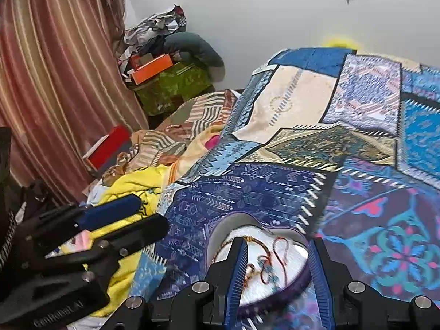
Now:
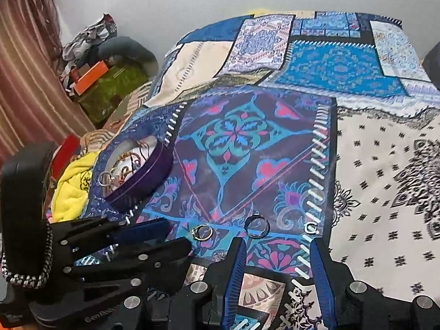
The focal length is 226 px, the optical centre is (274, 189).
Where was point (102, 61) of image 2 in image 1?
[168, 54]
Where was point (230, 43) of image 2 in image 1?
[333, 80]
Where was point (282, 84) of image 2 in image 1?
[416, 170]
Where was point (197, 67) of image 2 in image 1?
[296, 100]
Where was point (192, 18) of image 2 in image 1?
[270, 31]
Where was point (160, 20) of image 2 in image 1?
[236, 26]
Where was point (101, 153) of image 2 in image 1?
[181, 197]
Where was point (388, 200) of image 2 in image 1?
out of view
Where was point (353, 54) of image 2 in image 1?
out of view
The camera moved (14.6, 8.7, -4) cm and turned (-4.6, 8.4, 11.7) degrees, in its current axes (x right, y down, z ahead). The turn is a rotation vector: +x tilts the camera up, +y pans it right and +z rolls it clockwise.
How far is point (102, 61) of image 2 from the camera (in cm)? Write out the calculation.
In image 1: (168, 54)
Lens distortion: too large to triangulate
Estimated depth ~ 100.1 cm
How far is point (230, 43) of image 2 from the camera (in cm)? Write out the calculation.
In image 1: (333, 80)
Lens distortion: too large to triangulate
Estimated depth ~ 56.1 cm
